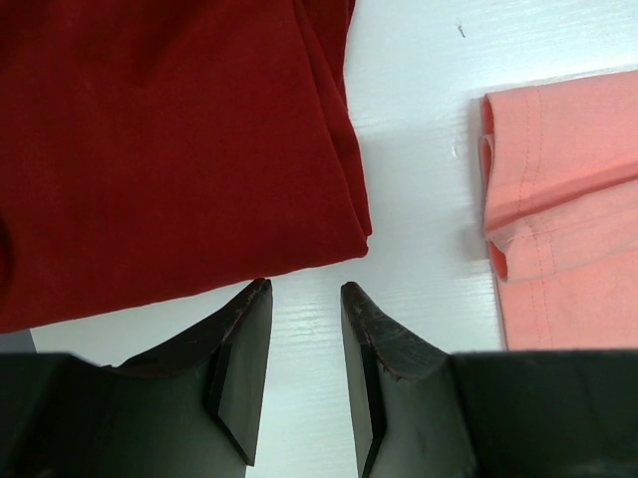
Could you estimate how far the spot at x=565, y=27 is from the camera, in cm?
19.2 cm

camera to the spot at x=472, y=142 longer than camera to the spot at x=452, y=415?
yes

I'd like to know the distance between the spot at x=472, y=142 and the spot at x=401, y=66. Use cm.
5.5 cm

Check: the spot at x=530, y=341 nearer than 30 cm to camera?
yes

Depth of the spot at x=517, y=205 from the viewer, in cm?
20.2 cm

